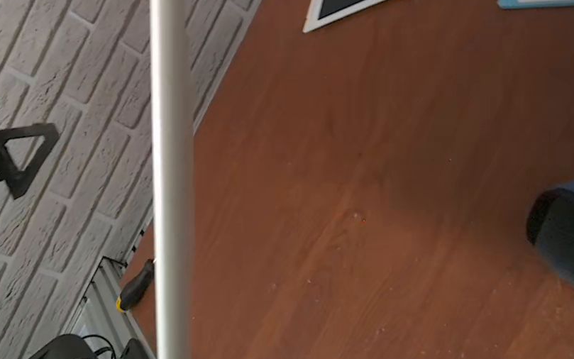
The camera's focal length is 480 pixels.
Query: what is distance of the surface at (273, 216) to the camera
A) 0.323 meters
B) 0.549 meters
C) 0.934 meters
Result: B
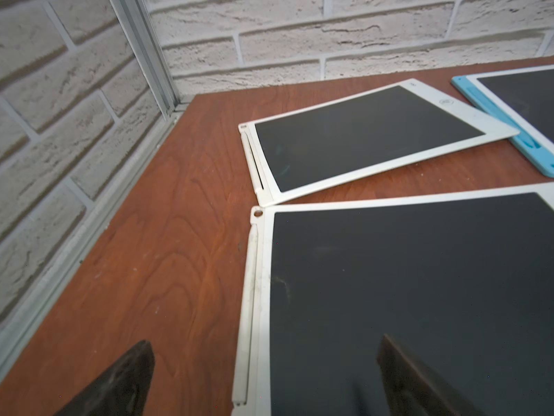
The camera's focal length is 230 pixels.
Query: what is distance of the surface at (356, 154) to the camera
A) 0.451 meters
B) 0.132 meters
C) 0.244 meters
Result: C
